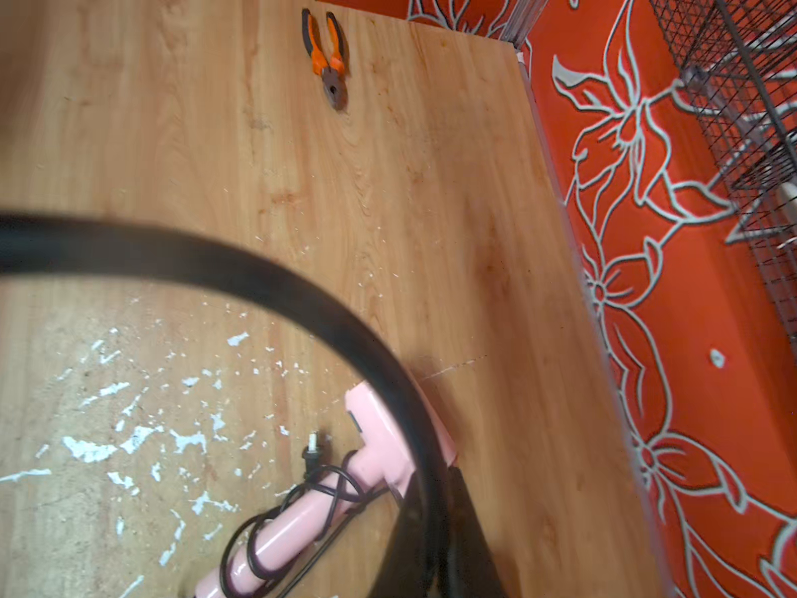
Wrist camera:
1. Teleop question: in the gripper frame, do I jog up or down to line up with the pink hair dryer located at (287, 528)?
Go down.
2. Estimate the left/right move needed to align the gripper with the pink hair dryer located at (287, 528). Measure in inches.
About 5.1 in left, I think.
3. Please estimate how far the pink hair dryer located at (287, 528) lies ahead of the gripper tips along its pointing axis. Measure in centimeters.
Roughly 11.3 cm ahead of the tips.
